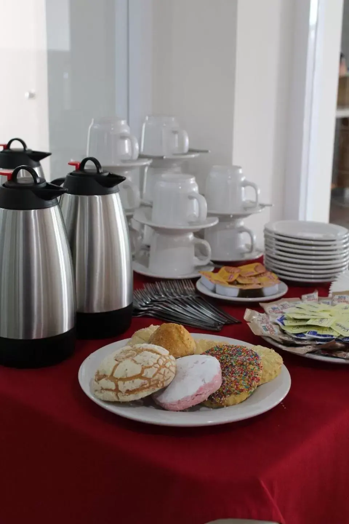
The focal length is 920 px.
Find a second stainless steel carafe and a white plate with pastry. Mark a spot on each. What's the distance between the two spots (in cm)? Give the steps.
Second stainless steel carafe: at (99, 250), depth ≈ 135.8 cm
White plate with pastry: at (168, 362), depth ≈ 116.3 cm
Offset across the image ≈ 17.8 cm
Depth offset = 135.8 − 116.3 = 19.5 cm
Distance = √(offset across the image² + depth offset²) = √(17.8² + 19.5²) = 26.4 cm
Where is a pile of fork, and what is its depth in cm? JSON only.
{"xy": [179, 305], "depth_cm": 153.2}
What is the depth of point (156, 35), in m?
2.110
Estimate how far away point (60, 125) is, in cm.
206.3
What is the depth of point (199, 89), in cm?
204.3
